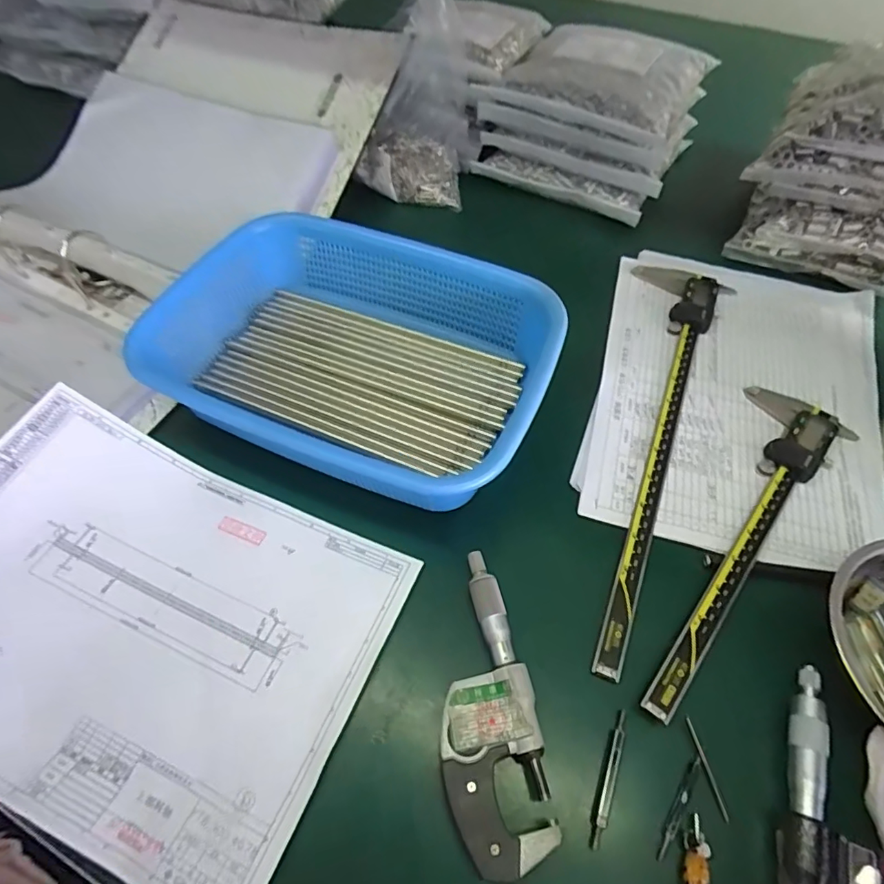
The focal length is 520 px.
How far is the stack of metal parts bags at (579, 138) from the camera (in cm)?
57.5
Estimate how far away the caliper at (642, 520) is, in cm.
41.2
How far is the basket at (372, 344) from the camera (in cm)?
41.3
